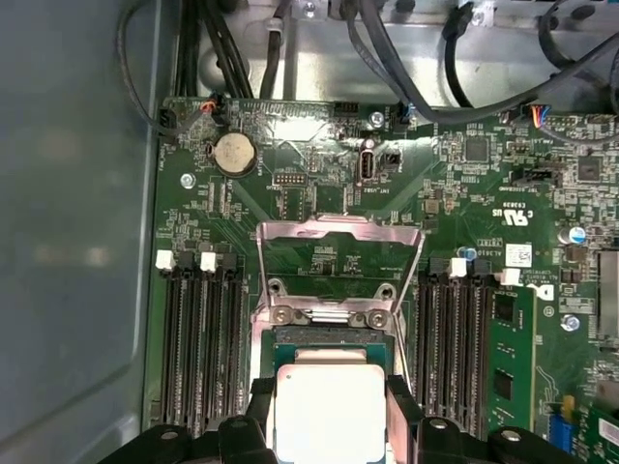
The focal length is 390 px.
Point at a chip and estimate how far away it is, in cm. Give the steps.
Position in the image: (476, 147)
Edges: (476, 137), (476, 161)
Apparent span = 161 - 137 = 24 px
Physical span: about 1.2 cm
Distance from the camera = focal length * physical span / apparent span = 390 * 1.2 / 24 = 19.5 cm
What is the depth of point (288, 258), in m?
0.19
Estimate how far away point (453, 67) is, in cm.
20.2
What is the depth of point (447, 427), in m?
0.10
